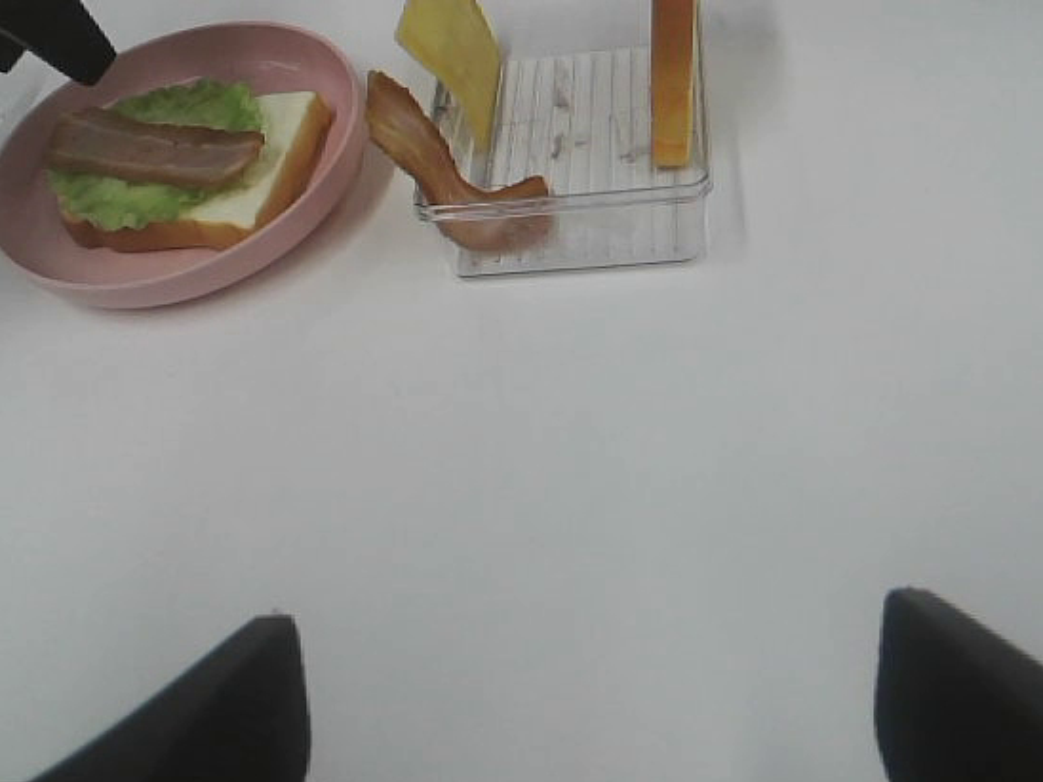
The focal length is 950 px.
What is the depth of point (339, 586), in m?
0.37
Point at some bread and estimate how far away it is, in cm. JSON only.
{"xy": [297, 118], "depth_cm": 51.1}
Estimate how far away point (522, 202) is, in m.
0.42
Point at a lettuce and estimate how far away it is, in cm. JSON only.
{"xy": [115, 204], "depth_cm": 48.5}
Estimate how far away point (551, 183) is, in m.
0.49
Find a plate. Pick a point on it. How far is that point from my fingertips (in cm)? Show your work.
Where the fingertips would meet: pixel (575, 668), depth ≈ 12.0 cm
Plate: pixel (276, 58), depth ≈ 56.1 cm
Ahead = object depth - fingertip depth = 56.1 - 12.0 = 44.1 cm
Right of the fingertips ≈ -17.4 cm
Down from the fingertips ≈ -24.4 cm
Straight-line distance = sqrt(ahead^2 + right^2 + down^2) = sqrt(44.1^2 + (-17.4)^2 + (-24.4)^2) = 53.3 cm
